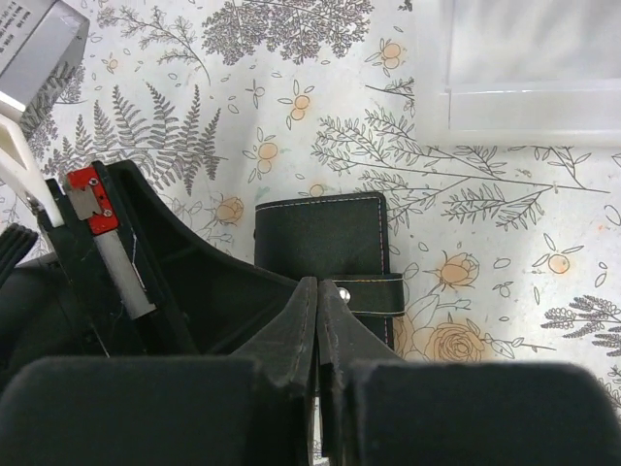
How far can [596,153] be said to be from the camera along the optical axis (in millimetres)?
201

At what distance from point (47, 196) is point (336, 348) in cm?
9.6

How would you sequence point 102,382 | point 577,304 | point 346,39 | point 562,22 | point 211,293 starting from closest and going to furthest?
point 102,382 < point 211,293 < point 577,304 < point 562,22 < point 346,39

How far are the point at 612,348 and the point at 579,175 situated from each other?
83 mm

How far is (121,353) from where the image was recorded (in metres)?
0.128

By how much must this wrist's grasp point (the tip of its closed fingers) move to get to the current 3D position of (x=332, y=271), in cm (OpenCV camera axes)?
(0.9, 0.0, 7.0)

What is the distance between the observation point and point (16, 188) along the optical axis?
0.128 meters

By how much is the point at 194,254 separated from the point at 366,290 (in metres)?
0.089

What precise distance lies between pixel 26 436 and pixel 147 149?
0.289 meters

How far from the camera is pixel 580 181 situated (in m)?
0.201

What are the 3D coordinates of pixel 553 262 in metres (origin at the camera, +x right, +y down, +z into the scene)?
(0.118, 0.014, 0.199)

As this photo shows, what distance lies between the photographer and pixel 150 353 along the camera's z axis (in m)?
0.139

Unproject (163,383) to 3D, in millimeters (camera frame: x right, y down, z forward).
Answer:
(-12, 12, 33)

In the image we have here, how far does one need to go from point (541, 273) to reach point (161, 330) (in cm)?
17.3

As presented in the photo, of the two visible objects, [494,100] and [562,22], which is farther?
[562,22]

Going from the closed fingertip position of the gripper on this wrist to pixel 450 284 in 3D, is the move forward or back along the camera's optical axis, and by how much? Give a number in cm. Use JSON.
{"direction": "forward", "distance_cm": 6.4}

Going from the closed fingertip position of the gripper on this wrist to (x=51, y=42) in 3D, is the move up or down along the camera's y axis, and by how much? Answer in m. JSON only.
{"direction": "up", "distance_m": 0.079}

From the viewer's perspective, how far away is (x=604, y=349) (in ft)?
0.610

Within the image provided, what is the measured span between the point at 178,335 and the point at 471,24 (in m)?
0.222

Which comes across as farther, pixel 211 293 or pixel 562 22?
pixel 562 22

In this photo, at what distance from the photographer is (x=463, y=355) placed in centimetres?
20.5

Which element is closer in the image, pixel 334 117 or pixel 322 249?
pixel 322 249

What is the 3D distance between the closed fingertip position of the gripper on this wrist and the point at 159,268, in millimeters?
55

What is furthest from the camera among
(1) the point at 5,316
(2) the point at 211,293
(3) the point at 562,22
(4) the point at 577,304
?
(3) the point at 562,22

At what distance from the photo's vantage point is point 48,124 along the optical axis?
0.332 metres

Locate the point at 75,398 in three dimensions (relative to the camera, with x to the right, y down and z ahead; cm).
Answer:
(-1.8, 1.3, 3.2)

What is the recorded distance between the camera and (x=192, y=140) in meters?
0.283
